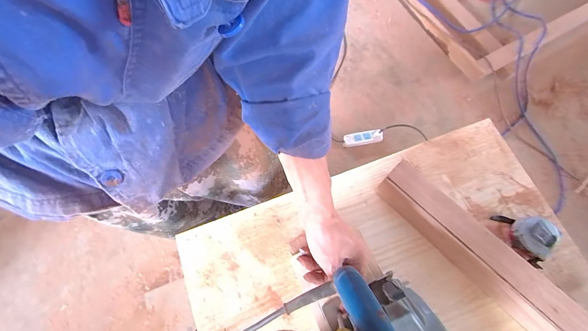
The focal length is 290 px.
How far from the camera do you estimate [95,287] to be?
1137mm

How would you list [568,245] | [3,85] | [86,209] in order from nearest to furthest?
[3,85] < [86,209] < [568,245]

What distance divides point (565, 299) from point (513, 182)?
0.668ft

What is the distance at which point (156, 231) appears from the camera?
56.1 centimetres

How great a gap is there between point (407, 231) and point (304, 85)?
0.355 metres

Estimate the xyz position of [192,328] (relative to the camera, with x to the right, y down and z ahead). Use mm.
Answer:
(-374, 601, 1061)

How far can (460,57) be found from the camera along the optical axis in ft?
4.444

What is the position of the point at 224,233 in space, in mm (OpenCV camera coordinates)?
(-121, 119, 502)

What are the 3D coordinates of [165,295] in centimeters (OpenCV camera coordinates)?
(-49.7, 50.0, 110.8)

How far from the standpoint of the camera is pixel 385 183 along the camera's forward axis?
47.5 cm

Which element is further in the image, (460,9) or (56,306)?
(460,9)

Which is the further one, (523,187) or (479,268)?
(523,187)

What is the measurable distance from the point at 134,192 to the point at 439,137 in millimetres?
515

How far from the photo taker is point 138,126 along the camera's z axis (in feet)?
0.879

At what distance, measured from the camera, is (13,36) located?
0.393 ft

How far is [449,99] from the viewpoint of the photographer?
1387mm

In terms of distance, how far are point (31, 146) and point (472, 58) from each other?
1.564 metres

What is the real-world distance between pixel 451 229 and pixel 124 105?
0.451m

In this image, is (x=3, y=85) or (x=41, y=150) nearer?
(x=3, y=85)

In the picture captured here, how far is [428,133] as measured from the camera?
4.539 feet

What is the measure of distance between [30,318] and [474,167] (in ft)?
4.926

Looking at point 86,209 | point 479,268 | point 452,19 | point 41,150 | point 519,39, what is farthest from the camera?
point 452,19

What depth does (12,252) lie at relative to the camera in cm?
117.6
